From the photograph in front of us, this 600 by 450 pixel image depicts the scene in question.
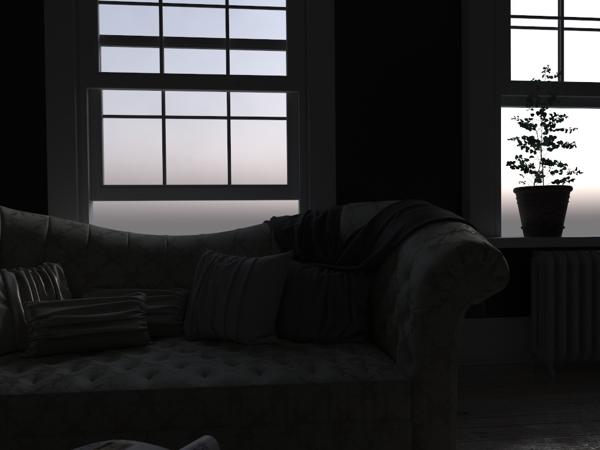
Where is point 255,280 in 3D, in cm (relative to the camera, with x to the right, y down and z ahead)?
(-21, 22, 250)

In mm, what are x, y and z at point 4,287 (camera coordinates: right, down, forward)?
(-1358, 242, 2391)

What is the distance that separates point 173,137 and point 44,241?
43.9 inches

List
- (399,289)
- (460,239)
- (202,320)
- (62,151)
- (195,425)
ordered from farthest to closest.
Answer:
(62,151) > (202,320) > (399,289) > (460,239) > (195,425)

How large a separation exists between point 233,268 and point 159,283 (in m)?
0.49

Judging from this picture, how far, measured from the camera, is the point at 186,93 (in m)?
3.46

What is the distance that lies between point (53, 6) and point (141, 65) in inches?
24.6

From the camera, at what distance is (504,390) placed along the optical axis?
123 inches

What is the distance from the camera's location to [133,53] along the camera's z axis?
336 cm

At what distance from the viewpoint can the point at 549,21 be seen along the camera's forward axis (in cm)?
366

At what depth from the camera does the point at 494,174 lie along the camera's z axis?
11.7 ft

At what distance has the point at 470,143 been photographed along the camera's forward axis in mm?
3560

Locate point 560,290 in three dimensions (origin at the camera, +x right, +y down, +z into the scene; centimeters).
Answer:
(171, 36, 341)

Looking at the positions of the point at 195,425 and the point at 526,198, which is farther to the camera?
the point at 526,198

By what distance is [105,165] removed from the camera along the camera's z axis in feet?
11.2

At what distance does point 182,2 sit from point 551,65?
258 centimetres

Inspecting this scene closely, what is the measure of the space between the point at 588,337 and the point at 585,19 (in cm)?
222

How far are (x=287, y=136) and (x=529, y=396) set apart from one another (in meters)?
2.20

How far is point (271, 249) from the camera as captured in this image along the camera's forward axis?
287 cm

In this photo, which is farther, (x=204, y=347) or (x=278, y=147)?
(x=278, y=147)

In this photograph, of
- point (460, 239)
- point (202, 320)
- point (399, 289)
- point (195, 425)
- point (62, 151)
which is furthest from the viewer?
point (62, 151)

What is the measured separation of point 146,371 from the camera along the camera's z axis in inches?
79.7

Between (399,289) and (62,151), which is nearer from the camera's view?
(399,289)
